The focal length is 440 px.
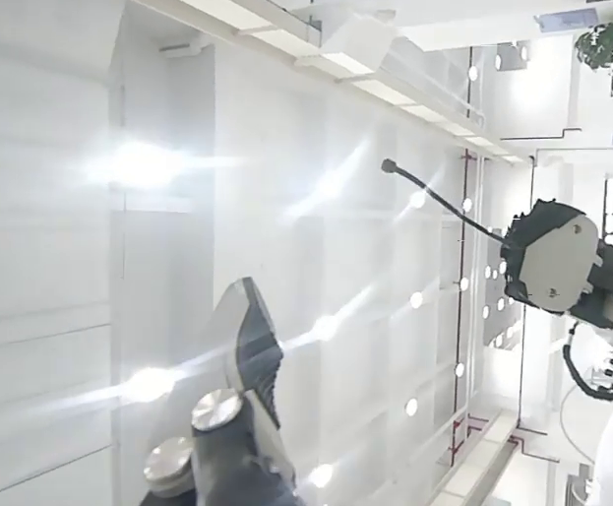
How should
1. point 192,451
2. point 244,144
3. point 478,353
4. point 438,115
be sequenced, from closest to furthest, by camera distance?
point 192,451
point 244,144
point 438,115
point 478,353

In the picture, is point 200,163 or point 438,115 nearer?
point 200,163

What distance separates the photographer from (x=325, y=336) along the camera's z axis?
5.827m

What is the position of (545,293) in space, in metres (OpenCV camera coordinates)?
(0.154, 0.028, 0.260)

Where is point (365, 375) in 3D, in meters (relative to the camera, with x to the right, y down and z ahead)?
(0.853, 1.745, 6.384)

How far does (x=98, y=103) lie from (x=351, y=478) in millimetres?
5171

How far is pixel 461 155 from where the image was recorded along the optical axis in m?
7.643

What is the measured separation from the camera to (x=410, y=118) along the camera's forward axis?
6.761 m

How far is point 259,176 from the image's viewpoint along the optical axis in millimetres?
5093

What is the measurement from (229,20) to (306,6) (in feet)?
2.596

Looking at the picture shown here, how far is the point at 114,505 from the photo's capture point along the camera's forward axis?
14.662ft

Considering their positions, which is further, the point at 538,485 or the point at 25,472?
the point at 538,485

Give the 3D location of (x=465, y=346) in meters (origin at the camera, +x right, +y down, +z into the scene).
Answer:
(2.892, 1.750, 7.763)

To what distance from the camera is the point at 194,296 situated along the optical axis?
4.732 meters

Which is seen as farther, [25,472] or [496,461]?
[496,461]

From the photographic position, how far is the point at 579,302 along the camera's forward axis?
0.845ft

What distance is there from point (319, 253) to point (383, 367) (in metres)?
2.148

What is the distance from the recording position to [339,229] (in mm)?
5995

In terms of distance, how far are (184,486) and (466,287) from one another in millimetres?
8206

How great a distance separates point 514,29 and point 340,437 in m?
5.510

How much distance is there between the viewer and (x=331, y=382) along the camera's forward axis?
594.0cm

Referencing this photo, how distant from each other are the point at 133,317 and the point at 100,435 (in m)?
0.937

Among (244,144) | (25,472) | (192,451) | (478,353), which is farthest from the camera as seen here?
(478,353)
